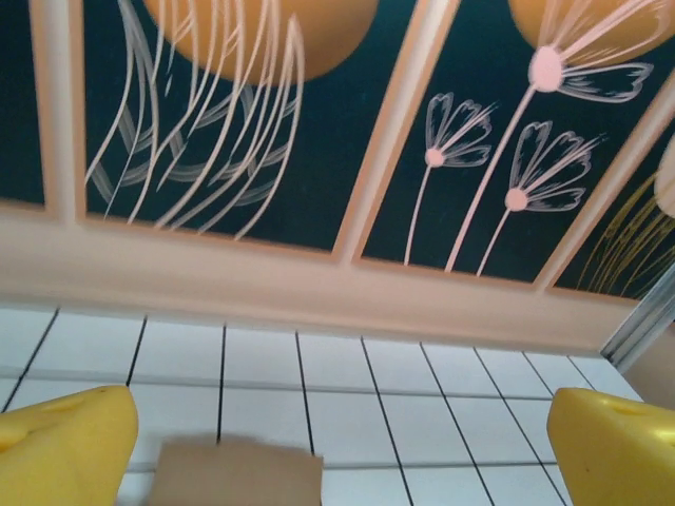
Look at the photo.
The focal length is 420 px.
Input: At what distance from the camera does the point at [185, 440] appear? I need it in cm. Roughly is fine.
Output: Somewhere near 42 centimetres.
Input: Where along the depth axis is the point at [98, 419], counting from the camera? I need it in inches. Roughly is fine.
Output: Roughly 3 inches.
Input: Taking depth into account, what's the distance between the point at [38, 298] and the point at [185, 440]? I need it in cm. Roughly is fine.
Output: Estimated: 27 centimetres.
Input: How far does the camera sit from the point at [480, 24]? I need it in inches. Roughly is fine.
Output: 17 inches or so.
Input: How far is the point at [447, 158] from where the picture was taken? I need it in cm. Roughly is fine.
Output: I'd say 53 centimetres.
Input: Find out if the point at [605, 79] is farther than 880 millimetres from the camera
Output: No
